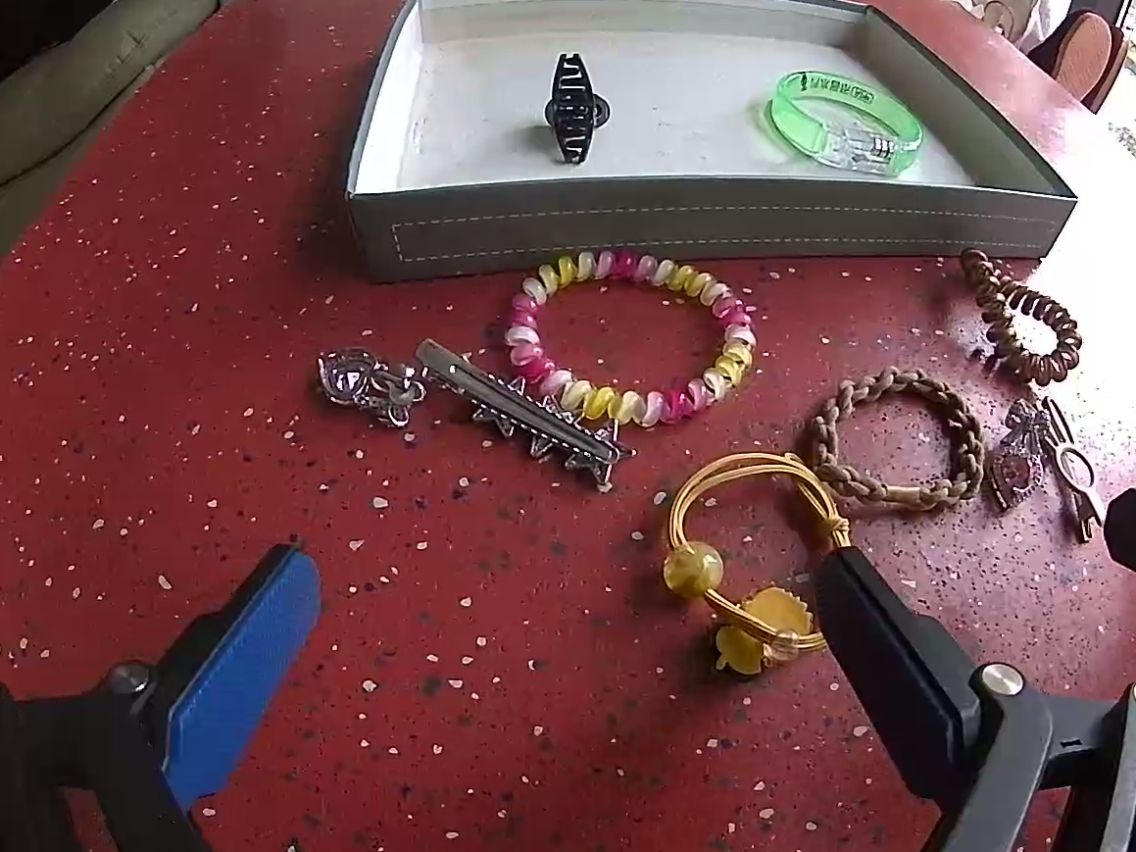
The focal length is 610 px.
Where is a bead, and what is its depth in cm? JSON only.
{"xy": [692, 567], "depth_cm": 12.7}
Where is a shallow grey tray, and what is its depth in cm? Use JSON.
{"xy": [447, 72], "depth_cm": 28.4}
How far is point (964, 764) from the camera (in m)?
0.053
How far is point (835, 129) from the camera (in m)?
0.223
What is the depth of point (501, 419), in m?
0.157
